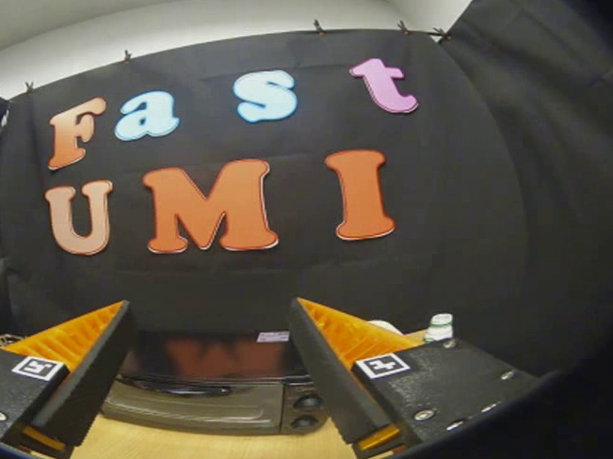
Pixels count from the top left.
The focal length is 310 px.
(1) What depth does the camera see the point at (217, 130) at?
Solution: I'd say 87.3 cm.
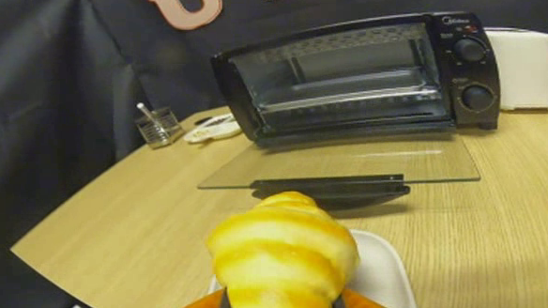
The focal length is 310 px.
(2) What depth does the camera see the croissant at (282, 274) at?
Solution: I'd say 11.5 cm.
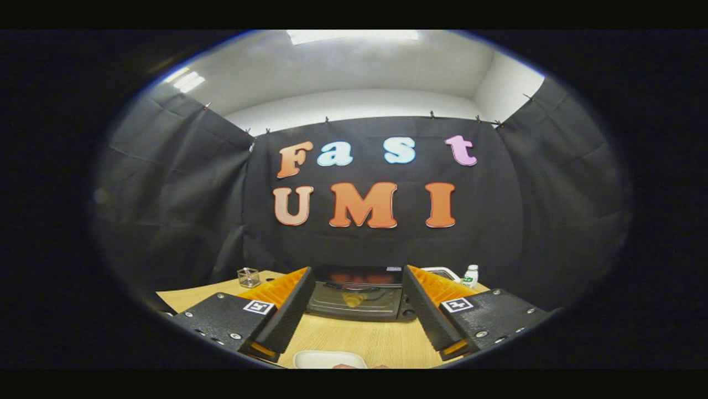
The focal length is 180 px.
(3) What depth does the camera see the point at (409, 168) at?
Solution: I'd say 101.5 cm.
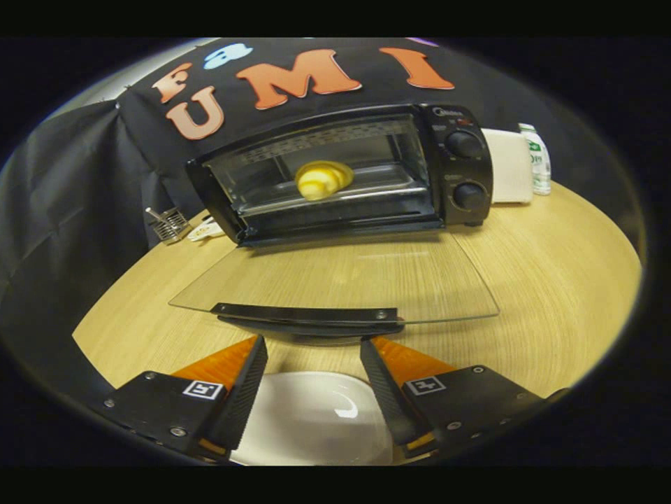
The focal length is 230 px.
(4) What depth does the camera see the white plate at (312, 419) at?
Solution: I'd say 11.1 cm.
